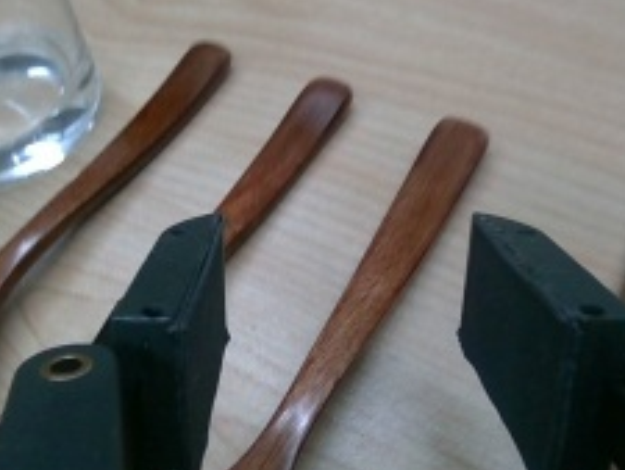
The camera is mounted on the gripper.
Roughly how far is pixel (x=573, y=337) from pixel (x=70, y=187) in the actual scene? 5.6 inches
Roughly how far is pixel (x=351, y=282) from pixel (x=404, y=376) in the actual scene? 1.0 inches
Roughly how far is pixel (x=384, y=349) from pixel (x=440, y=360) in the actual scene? 0.5 inches
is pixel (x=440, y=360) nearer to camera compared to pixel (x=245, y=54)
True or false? True
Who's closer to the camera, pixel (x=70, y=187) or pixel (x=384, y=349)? Pixel (x=384, y=349)
